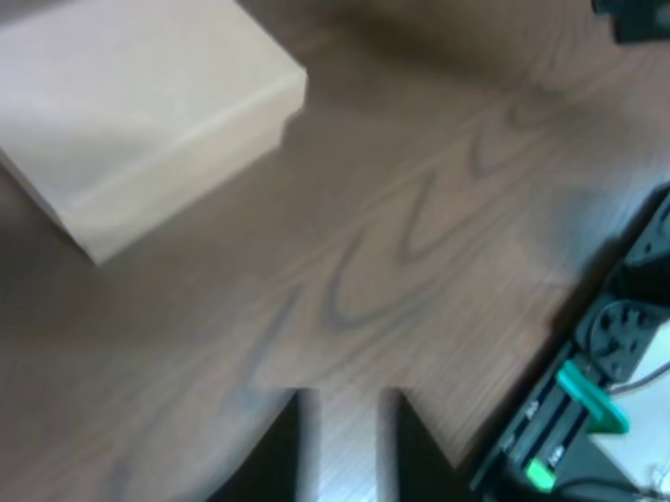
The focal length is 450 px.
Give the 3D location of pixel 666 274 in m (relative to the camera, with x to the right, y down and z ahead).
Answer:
(0.306, 0.021, 0.407)

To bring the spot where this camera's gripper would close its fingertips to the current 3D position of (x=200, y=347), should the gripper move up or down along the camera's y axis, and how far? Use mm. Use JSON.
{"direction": "down", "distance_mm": 41}

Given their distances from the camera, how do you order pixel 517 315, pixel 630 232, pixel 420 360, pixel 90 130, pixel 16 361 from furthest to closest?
pixel 630 232
pixel 517 315
pixel 420 360
pixel 16 361
pixel 90 130

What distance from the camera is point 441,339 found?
1.345 feet

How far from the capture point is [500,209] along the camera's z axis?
1.571 feet

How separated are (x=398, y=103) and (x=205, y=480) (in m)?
0.399

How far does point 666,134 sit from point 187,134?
2.074 feet

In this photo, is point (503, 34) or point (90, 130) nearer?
point (90, 130)

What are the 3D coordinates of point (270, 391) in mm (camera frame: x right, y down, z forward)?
(-51, 110, 356)

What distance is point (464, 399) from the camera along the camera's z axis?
0.396 m

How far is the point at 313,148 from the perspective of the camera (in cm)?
44.3

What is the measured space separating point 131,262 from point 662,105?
2.316 feet

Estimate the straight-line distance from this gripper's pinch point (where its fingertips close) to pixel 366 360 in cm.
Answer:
29.7

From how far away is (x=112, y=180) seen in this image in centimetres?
27.4

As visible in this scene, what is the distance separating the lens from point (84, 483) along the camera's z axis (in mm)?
305

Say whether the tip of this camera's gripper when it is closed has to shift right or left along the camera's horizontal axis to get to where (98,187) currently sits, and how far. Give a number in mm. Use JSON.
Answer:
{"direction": "left", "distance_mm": 141}

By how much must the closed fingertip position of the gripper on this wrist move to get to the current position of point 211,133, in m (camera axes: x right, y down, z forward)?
(-0.085, -0.114, 0.213)

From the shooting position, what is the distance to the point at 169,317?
35.6 centimetres

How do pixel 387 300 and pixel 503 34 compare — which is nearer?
pixel 387 300

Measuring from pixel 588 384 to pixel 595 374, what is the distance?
1.7cm

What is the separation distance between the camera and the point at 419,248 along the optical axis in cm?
43.6

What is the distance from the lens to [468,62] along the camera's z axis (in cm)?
54.3

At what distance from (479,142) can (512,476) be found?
0.336 m

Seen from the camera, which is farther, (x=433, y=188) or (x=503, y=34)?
(x=503, y=34)

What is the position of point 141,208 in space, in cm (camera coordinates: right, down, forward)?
(-14.0, -3.1, 33.1)

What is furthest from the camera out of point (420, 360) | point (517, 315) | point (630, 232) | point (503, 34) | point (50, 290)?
point (503, 34)

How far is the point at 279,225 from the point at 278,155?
0.234ft
